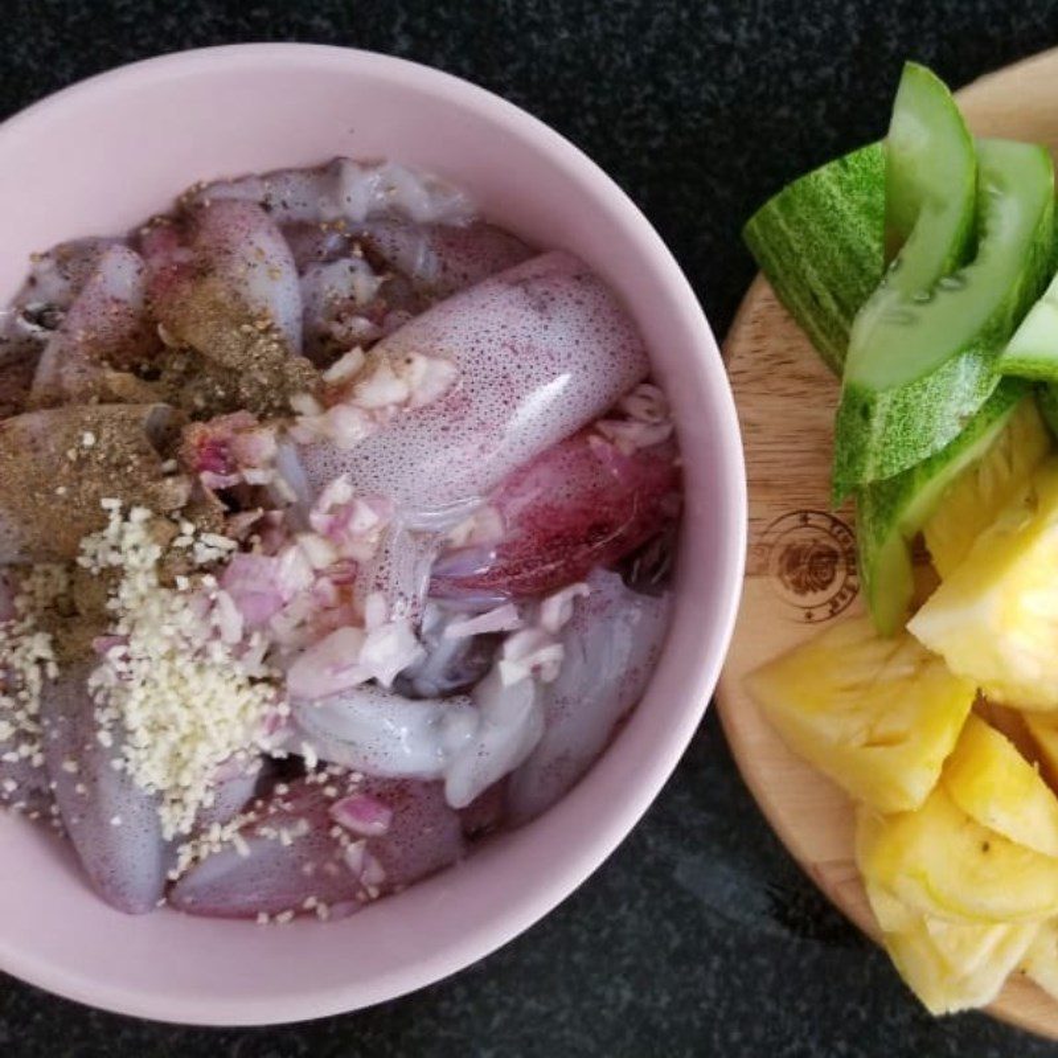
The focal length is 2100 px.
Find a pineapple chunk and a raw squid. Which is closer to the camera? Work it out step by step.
Pineapple chunk: at (866, 710), depth ≈ 45.7 cm
Raw squid: at (492, 404), depth ≈ 40.9 cm
Compare the depths: 40.9 < 45.7
Closer: raw squid
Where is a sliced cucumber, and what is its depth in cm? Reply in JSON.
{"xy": [917, 505], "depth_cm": 45.6}
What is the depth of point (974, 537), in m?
0.46
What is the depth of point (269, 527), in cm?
40.0
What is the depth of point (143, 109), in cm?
40.7
